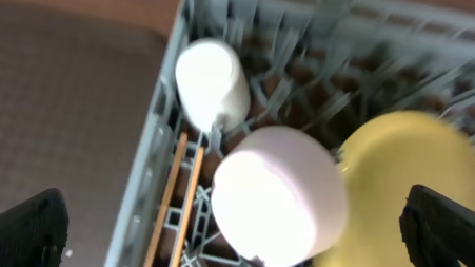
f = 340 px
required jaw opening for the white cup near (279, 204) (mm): 110
